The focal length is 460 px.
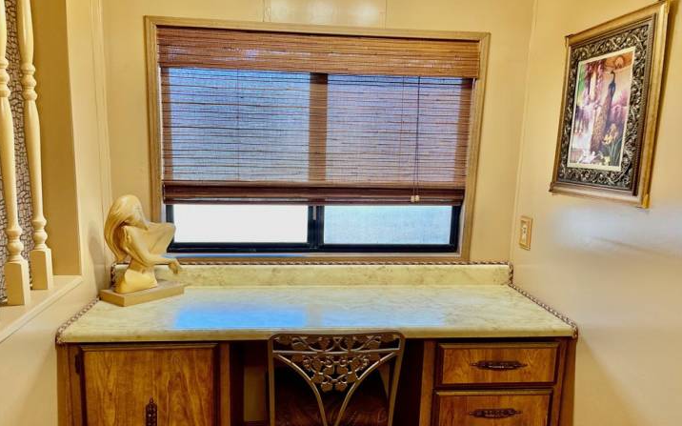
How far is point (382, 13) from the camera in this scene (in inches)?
76.0

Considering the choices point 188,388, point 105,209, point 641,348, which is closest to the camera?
point 641,348

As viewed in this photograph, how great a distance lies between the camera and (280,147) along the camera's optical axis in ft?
6.48

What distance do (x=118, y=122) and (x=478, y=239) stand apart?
1638mm

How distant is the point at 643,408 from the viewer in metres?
1.28

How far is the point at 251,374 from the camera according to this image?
6.89 feet

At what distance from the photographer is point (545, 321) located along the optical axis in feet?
5.41

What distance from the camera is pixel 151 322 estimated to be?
1.57 m

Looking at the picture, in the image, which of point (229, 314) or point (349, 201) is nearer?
point (229, 314)

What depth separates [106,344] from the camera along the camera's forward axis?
1.50 metres

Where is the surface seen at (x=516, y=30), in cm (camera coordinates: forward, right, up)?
(197, 76, 79)

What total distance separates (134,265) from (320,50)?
115 cm

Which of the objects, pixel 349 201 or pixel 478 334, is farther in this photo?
pixel 349 201

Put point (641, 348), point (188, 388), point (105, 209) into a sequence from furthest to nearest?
point (105, 209) → point (188, 388) → point (641, 348)

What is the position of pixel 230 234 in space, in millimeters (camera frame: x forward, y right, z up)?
(2080, -505, -101)

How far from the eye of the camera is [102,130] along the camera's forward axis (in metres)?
1.83

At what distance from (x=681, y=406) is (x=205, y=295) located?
162 cm

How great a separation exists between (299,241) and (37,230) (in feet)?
3.32

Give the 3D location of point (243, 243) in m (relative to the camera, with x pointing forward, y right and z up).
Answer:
(2.09, -0.45, -0.14)

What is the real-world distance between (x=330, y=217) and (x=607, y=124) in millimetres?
1152

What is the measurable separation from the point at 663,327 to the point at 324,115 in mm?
1414

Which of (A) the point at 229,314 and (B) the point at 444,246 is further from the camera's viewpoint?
(B) the point at 444,246

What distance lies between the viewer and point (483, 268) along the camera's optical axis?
2.09 metres
